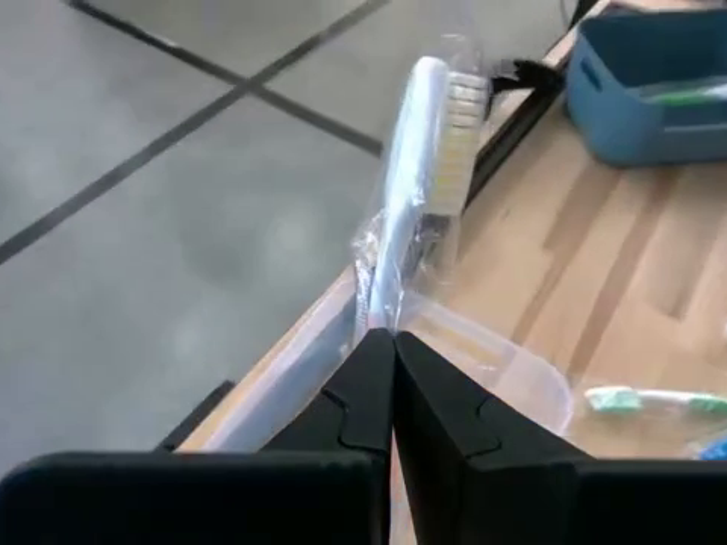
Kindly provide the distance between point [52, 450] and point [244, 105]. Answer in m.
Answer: About 1.39 metres
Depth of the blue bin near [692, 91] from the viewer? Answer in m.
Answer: About 0.47 metres
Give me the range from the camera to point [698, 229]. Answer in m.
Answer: About 0.42 metres
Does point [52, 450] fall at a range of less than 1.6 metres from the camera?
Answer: Yes
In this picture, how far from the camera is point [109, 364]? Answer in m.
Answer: About 1.27 metres
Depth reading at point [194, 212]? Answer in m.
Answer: About 1.60 metres
